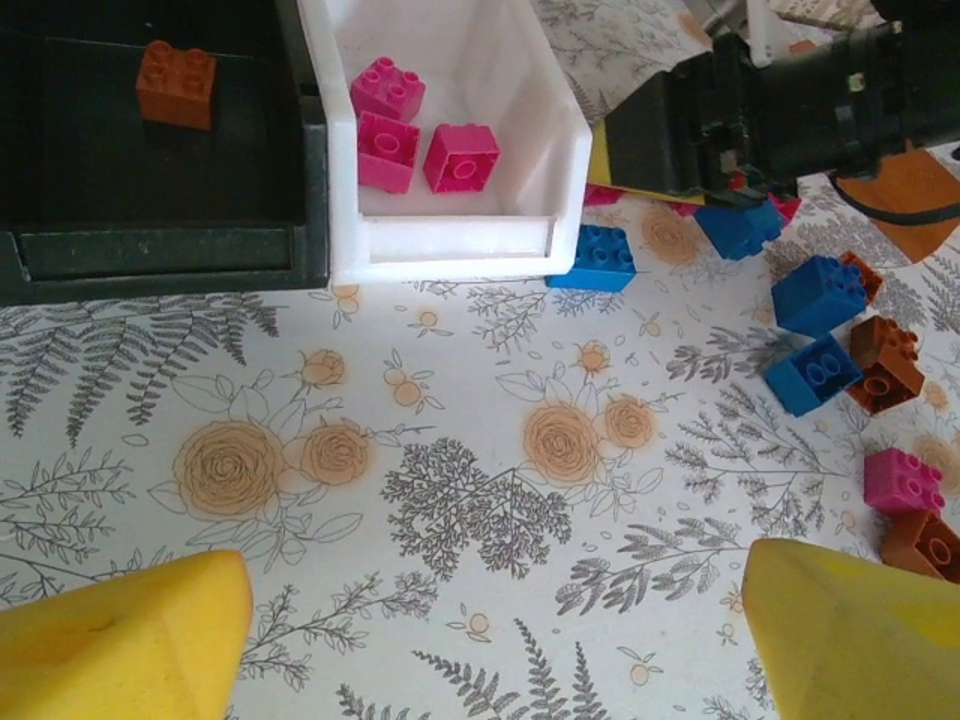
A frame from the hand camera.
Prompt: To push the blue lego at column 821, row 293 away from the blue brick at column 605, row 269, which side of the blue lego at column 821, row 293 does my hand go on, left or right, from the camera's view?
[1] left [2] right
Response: [1] left

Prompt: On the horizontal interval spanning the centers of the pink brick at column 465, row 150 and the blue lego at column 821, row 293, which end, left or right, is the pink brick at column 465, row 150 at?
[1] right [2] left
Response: [2] left

